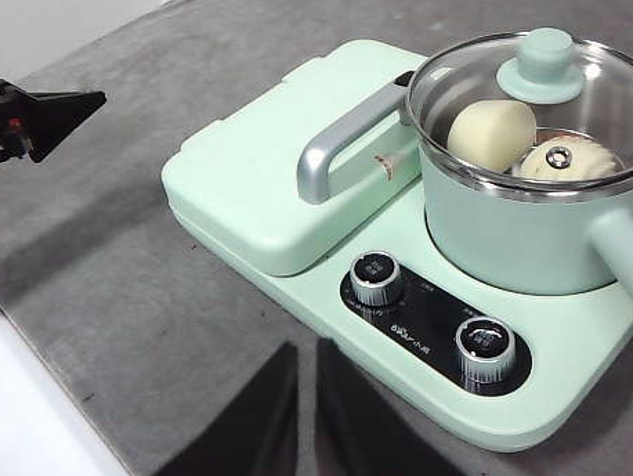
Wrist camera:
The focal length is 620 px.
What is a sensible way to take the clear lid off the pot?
Lift it by its green knob
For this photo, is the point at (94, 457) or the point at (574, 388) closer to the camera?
The point at (574, 388).
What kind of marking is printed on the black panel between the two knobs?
Small white lettering
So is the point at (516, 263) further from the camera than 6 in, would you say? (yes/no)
Yes.
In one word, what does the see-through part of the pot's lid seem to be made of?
Glass
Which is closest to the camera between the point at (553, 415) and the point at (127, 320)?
The point at (553, 415).
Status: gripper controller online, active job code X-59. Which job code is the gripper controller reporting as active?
The active job code is X-59.
